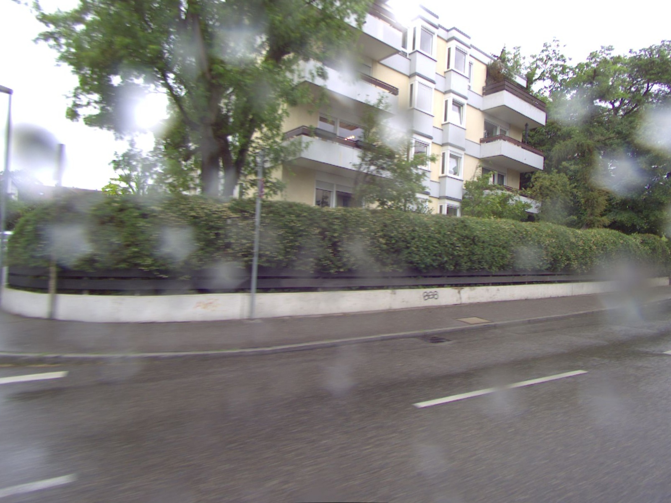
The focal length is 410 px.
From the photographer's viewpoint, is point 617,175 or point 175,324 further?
point 617,175

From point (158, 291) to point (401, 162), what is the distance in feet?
23.5

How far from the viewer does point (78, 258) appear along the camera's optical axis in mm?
7556

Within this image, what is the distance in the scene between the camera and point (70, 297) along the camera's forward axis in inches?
302

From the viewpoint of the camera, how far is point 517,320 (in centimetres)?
976

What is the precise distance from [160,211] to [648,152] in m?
24.3

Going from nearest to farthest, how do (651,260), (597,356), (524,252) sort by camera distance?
(524,252), (597,356), (651,260)

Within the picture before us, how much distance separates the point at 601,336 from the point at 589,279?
10229mm

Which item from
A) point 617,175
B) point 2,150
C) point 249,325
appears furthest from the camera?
point 617,175

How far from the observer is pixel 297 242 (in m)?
8.69

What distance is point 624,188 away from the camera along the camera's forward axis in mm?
23722

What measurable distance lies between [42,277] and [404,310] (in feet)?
24.8

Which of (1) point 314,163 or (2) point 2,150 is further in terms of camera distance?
(1) point 314,163

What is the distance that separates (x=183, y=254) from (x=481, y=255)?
26.7 ft

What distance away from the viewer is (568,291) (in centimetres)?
1531

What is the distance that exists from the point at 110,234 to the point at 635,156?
2617 cm

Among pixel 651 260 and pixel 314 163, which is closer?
pixel 314 163

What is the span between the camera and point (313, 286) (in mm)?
9205

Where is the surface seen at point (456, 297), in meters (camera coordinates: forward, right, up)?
(11.51, 3.39, -1.25)

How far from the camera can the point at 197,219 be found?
307 inches

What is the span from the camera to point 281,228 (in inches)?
334

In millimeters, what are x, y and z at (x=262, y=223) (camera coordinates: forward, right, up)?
(8614, -1512, 555)

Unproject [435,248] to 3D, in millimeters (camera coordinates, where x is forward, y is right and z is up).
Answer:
(10766, 2618, 67)
